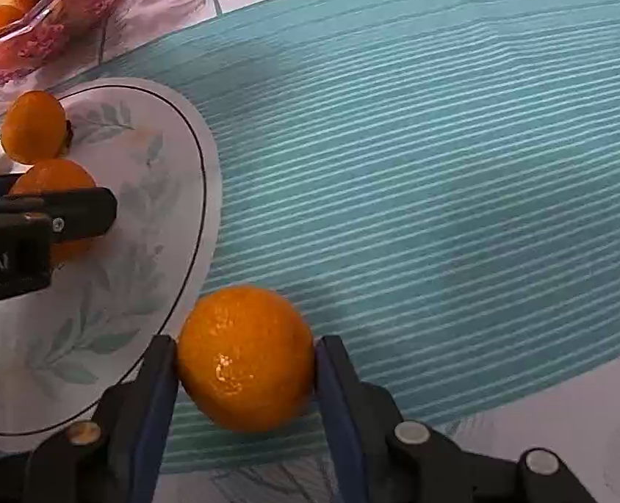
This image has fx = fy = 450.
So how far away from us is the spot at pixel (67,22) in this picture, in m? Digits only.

0.19

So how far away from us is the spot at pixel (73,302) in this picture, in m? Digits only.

0.17

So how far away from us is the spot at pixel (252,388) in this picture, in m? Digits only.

0.11

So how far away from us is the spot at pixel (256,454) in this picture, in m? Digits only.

0.13

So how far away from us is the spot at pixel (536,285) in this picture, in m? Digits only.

0.14

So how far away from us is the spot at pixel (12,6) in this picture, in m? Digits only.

0.19

